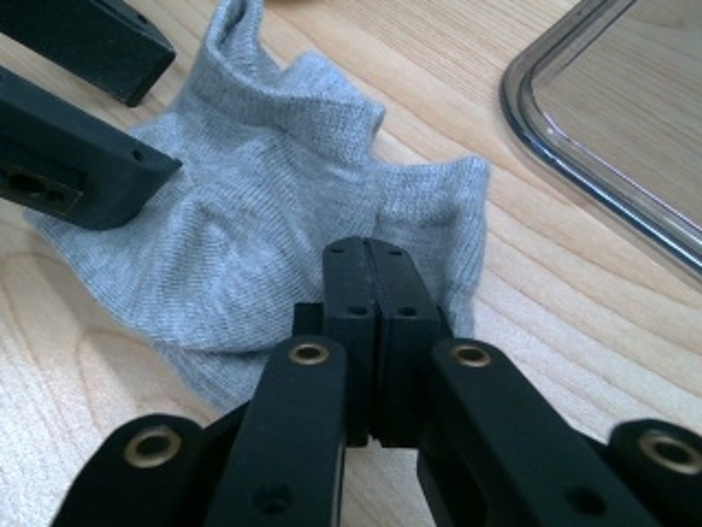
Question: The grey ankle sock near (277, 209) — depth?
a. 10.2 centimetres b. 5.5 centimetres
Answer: a

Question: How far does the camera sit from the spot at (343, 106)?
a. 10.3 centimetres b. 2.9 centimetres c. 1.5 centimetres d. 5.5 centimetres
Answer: a

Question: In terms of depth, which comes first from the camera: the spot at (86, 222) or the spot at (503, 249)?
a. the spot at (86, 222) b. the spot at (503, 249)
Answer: a

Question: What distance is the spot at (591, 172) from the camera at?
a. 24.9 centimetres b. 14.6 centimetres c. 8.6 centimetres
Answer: b

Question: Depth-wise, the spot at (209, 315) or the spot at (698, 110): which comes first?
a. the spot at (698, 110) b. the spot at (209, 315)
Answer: b

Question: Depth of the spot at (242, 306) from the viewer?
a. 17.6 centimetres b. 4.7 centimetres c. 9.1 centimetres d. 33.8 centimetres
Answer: c

